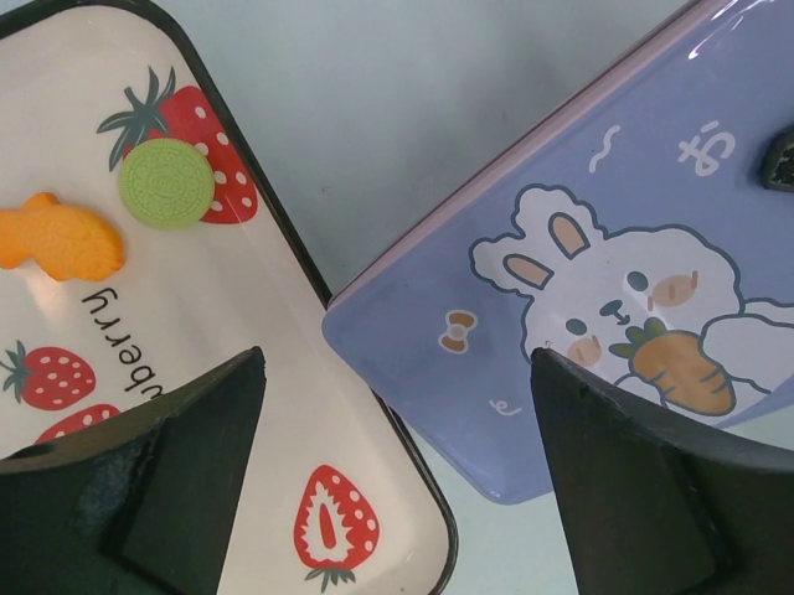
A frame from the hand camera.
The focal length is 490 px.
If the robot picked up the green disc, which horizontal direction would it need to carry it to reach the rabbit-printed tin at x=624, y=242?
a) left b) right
b
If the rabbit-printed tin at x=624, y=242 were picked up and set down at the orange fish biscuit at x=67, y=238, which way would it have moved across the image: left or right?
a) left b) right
a
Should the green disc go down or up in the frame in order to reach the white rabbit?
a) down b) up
a
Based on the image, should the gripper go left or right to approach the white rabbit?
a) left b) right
b
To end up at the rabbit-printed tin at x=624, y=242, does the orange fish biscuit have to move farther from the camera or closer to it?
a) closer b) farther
a
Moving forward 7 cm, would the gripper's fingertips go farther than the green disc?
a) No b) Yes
a
